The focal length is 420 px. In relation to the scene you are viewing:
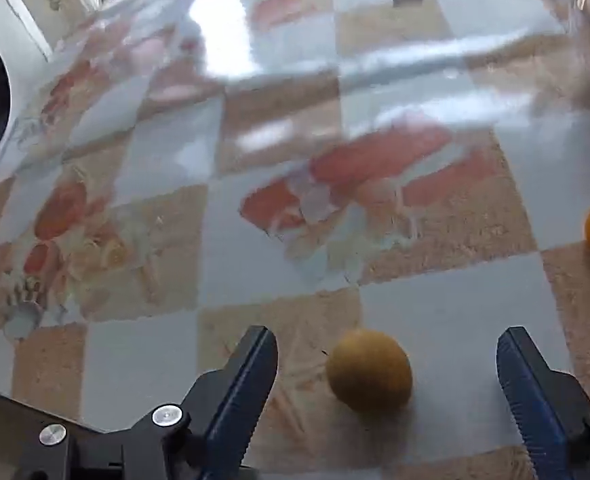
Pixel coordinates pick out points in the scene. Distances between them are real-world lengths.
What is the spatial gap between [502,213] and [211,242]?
0.120 meters

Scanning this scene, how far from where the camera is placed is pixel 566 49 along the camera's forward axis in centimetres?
17.3

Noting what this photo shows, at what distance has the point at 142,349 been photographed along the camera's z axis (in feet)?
0.548

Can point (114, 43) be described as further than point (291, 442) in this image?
Yes

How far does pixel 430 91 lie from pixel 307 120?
0.201 ft

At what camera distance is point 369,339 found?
0.385ft

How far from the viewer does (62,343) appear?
185mm

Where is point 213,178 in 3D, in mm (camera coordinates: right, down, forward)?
(-40, -29, 200)

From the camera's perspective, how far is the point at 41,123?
0.313m

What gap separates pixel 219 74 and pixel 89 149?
0.102m

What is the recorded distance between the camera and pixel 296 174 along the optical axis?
184 millimetres

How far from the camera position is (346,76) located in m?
0.207

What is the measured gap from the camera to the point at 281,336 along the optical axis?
0.150m

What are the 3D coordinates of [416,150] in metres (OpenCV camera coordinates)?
(0.051, -0.038, 0.170)

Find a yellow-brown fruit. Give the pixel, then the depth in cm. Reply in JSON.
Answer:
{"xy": [371, 371], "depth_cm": 11.2}

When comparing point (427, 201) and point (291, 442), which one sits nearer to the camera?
point (291, 442)

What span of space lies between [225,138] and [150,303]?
0.090 meters

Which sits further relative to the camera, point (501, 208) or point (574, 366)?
point (501, 208)
